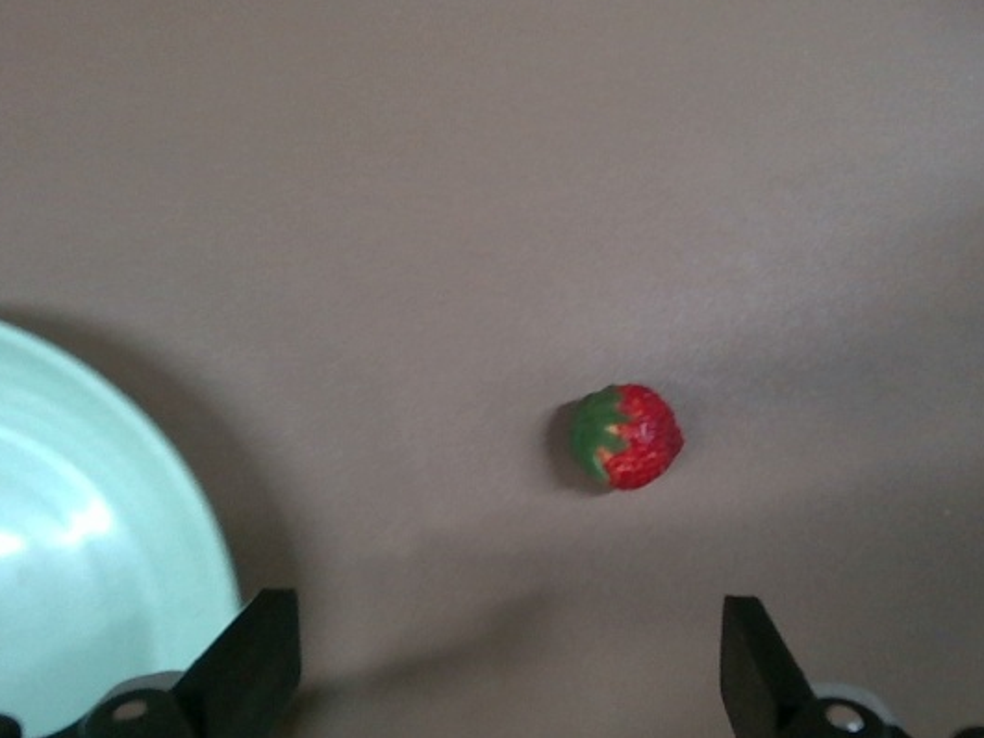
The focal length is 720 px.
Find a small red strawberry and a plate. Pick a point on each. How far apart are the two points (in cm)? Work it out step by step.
Small red strawberry: at (627, 438), depth ~ 21.0 cm
Plate: at (95, 570), depth ~ 19.9 cm
Gap in the image plane ~ 15.4 cm
Depth gap = 21.0 - 19.9 = 1.1 cm
Distance = sqrt(gap in the image plane**2 + depth gap**2) = sqrt(15.4**2 + 1.1**2) = 15.4 cm
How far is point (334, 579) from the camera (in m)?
0.214
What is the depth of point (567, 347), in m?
0.233
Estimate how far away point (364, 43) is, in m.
0.233
